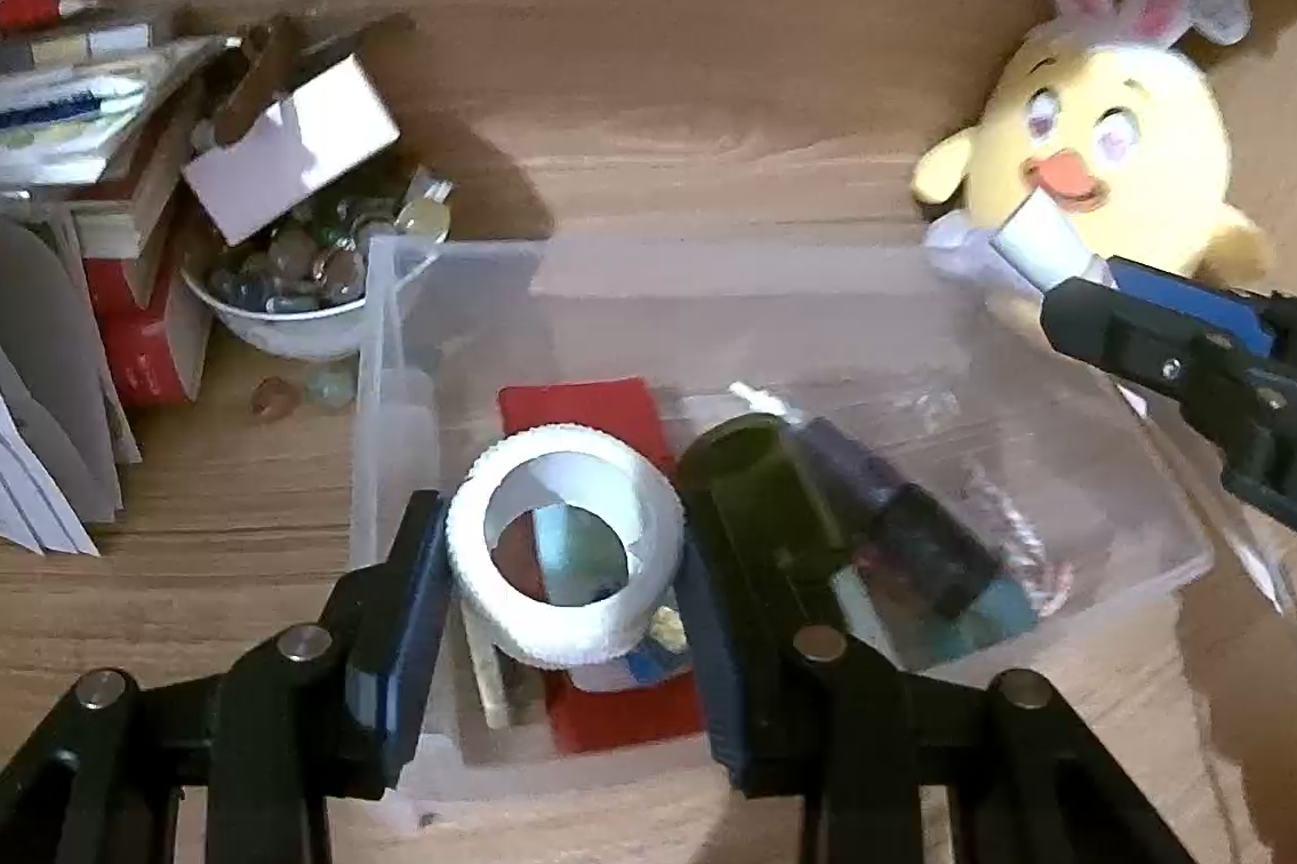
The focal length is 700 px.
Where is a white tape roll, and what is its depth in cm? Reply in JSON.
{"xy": [586, 469], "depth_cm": 11.8}
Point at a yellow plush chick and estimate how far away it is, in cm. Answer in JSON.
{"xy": [1101, 118], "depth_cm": 24.8}
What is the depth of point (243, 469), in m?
0.239
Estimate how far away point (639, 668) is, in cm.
15.3
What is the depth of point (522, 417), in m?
0.229
